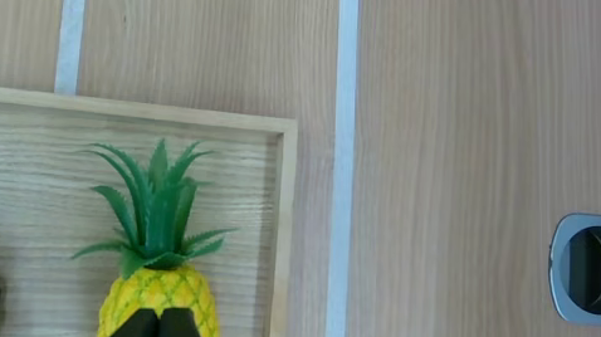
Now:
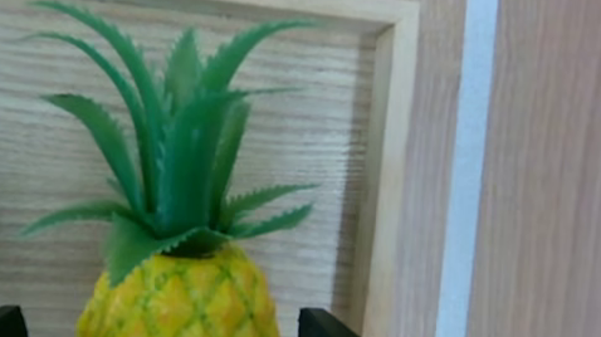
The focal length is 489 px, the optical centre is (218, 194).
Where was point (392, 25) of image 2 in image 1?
[282, 133]
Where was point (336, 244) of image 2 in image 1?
[257, 266]
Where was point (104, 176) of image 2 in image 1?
[112, 226]
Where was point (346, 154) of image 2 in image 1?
[261, 209]
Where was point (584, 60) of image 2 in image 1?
[410, 147]
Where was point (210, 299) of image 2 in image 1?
[174, 291]
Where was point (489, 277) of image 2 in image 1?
[359, 286]
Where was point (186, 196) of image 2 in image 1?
[161, 236]
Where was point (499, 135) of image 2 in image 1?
[360, 194]
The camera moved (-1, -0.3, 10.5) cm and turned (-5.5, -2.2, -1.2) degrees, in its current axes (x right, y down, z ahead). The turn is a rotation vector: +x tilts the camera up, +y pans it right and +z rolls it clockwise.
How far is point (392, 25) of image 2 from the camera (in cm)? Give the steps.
Match in image 1: (282, 133)
Lens distortion: small
With the camera's turn undone = (282, 133) rotated by (5.5, 2.2, 1.2) degrees = (304, 86)
Disparity in x = 304 - 392 = -88 px
Pixels from centre = 304 - 218 = 86 px
Depth = (focal length × move right - pixels from centre × move ahead) / disparity = (489 × (-1) - 86 × 10.5) / (-88) = (-489 - 903) / (-88) = -1392 / (-88) = 15.8 cm
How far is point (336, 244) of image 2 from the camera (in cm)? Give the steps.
Match in image 1: (257, 266)
Lens distortion: small
With the camera's turn undone = (257, 266) rotated by (5.5, 2.2, 1.2) degrees = (274, 220)
Disparity in x = 274 - 336 = -62 px
Pixels from centre = 274 - 218 = 56 px
Depth = (focal length × move right - pixels from centre × move ahead) / disparity = (489 × (-1) - 56 × 10.5) / (-62) = (-489 - 588) / (-62) = -1077 / (-62) = 17.4 cm
